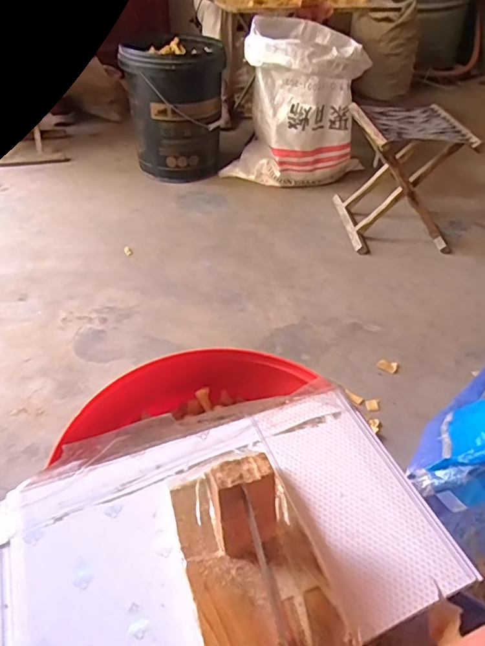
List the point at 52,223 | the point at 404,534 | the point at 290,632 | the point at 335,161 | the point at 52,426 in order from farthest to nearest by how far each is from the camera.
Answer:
1. the point at 335,161
2. the point at 52,223
3. the point at 52,426
4. the point at 404,534
5. the point at 290,632

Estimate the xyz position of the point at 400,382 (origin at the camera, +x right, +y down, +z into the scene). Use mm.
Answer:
(312, 117, 940)

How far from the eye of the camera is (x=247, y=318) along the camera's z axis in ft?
3.528

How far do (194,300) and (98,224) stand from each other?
1.487 ft

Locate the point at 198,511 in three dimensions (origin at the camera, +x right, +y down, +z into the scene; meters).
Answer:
(-0.031, 0.136, 0.343)

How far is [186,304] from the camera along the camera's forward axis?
110.2 cm

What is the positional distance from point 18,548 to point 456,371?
0.854 metres

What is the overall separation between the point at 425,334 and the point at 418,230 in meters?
0.443

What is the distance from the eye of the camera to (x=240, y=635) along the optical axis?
0.287m

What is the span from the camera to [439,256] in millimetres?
1276

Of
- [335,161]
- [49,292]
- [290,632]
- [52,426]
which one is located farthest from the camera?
[335,161]

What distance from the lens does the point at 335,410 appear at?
0.439m

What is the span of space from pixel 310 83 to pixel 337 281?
593 mm

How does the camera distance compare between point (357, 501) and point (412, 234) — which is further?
point (412, 234)

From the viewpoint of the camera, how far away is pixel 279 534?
329mm

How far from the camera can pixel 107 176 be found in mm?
1625

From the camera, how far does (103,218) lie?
1390mm

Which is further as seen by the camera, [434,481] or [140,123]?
[140,123]

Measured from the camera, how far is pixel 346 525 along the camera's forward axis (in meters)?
0.358

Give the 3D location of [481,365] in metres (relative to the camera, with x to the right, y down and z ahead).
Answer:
(0.483, 0.086, 0.962)

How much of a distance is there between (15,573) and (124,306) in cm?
80.3

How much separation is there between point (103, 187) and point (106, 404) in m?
1.248

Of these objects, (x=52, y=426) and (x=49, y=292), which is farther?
(x=49, y=292)
